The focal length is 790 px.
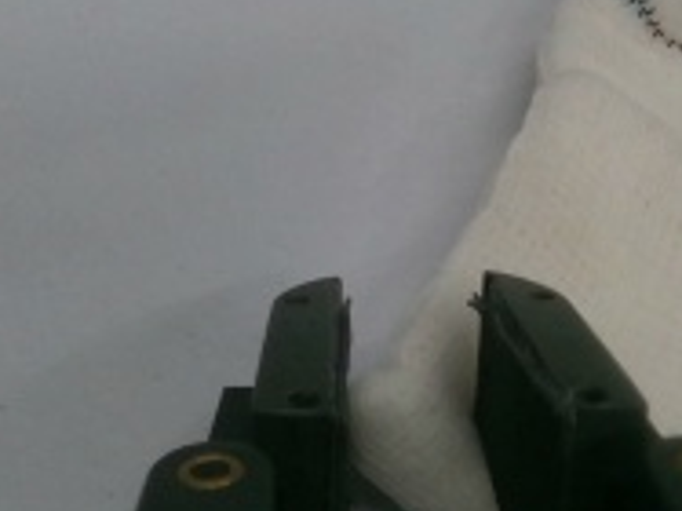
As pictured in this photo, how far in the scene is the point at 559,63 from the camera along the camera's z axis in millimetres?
133

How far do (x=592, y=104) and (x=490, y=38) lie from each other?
53 mm

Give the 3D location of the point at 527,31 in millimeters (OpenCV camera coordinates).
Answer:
(39, -47, 170)

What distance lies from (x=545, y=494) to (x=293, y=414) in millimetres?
25

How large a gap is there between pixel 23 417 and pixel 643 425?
0.255 feet

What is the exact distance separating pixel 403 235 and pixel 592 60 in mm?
43

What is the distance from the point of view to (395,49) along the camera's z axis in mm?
158

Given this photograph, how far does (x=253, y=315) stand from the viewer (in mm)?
120

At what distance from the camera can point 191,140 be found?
136 mm

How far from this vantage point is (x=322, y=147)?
141 mm

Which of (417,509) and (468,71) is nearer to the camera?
(417,509)

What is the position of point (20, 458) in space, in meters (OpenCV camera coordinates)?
(-0.042, 0.026, 0.101)

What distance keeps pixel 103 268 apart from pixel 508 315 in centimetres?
6.3

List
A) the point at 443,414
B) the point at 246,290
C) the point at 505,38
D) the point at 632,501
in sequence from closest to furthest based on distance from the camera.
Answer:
the point at 632,501, the point at 443,414, the point at 246,290, the point at 505,38

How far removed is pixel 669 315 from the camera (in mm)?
102

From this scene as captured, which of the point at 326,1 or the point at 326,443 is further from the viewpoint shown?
the point at 326,1

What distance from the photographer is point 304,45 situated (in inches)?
6.05

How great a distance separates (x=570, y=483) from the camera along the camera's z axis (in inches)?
2.75

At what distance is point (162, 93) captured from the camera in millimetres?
140

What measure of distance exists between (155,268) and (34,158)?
0.028m

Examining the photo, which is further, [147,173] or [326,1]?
[326,1]

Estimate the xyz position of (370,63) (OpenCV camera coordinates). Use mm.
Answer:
(6, -37, 155)

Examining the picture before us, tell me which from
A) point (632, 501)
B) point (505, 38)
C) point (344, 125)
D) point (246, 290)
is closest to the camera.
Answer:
point (632, 501)
